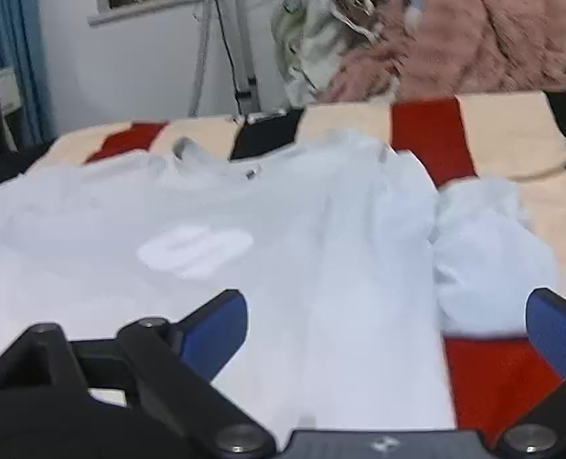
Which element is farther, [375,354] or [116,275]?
[116,275]

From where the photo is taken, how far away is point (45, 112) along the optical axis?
5.953ft

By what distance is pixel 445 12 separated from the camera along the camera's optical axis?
3.193 feet

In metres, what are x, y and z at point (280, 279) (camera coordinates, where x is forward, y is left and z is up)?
(0.349, 0.002, -0.035)

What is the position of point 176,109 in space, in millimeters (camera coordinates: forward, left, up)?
(1775, 407, 432)

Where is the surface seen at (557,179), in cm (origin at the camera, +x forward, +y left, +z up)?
(43.4, -26.9, 4.7)

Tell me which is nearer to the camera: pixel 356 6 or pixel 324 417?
pixel 324 417

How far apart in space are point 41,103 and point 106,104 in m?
0.29

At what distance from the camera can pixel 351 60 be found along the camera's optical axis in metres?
1.18

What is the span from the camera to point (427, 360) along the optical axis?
25.7 cm

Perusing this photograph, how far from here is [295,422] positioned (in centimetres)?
24.0

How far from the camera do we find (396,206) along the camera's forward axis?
39.1cm

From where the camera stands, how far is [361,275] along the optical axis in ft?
1.07

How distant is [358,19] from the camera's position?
3.661 ft

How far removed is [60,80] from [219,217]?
1.70 m

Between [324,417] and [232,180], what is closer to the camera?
[324,417]

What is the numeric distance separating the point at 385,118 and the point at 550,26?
71.3 cm

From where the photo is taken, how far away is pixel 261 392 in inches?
10.33

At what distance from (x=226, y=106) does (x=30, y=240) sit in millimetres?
1200

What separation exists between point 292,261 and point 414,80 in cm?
80.3

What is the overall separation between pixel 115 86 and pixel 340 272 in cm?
170.1

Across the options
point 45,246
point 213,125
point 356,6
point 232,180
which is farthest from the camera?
point 356,6

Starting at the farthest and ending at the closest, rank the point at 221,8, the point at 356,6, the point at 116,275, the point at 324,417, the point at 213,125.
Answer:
1. the point at 221,8
2. the point at 356,6
3. the point at 213,125
4. the point at 116,275
5. the point at 324,417
